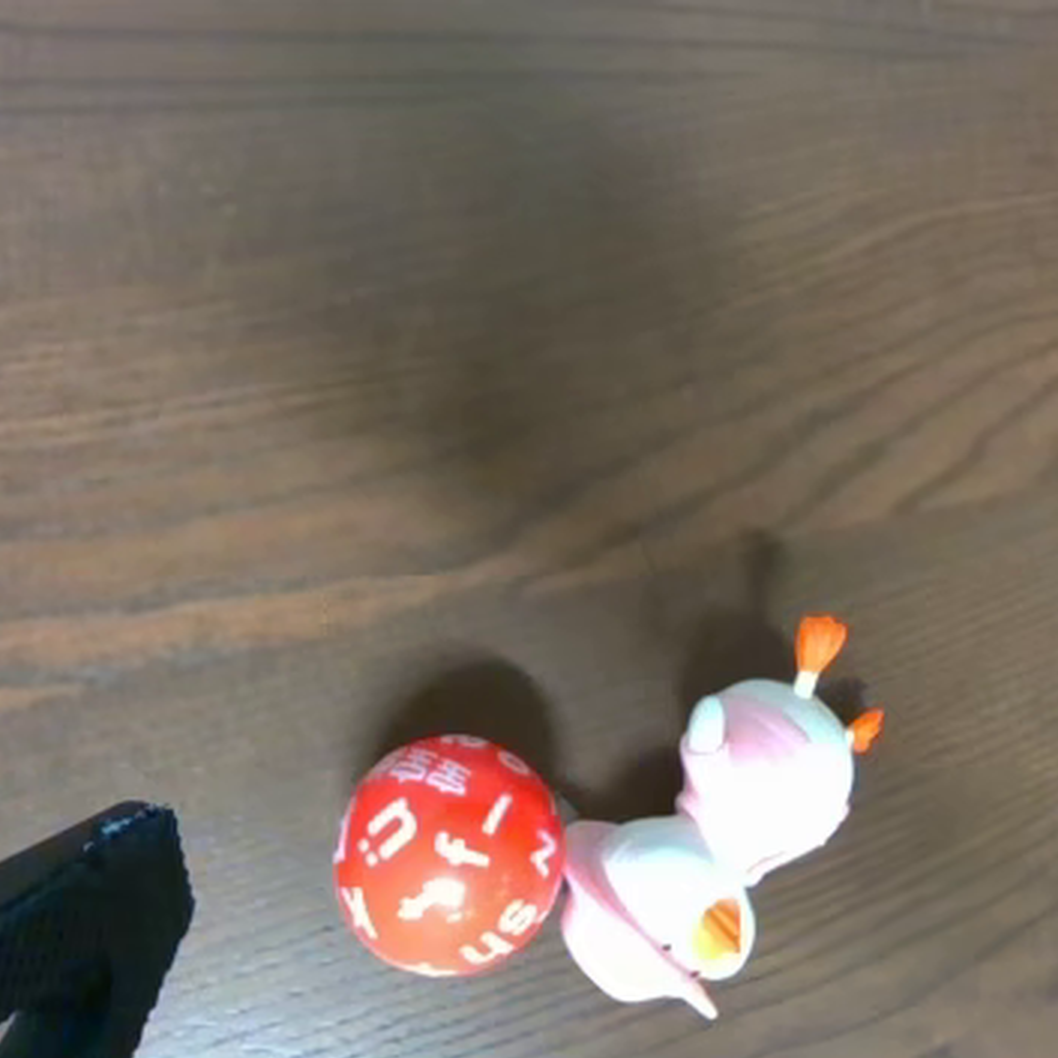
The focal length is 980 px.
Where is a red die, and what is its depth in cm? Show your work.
Pixel: (448, 858)
Edge pixels: (413, 968), (488, 744)
Span in pixels = sqrt((488 - 413)^2 + (968 - 744)^2) = 236 px
Actual span: about 6.0 cm
Depth = focal length * actual span / span in pixels = 980 * 6.0 / 236 = 24.9 cm
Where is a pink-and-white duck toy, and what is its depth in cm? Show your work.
Pixel: (660, 870)
Edge pixels: (599, 987), (835, 622)
Span in pixels = sqrt((835 - 599)^2 + (987 - 622)^2) = 435 px
Actual span: about 12.7 cm
Depth = focal length * actual span / span in pixels = 980 * 12.7 / 435 = 28.6 cm
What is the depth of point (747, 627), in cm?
34.5
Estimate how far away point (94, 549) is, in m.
0.303
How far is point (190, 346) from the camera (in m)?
0.323
